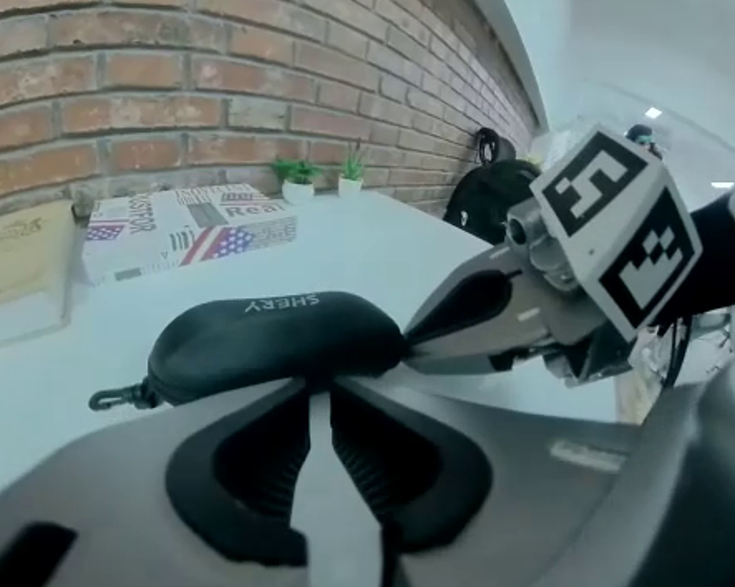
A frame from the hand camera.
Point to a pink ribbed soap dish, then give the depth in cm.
Not in frame.
How much distance separates the camera from the spot at pixel (236, 208)?
About 29.2 centimeters.
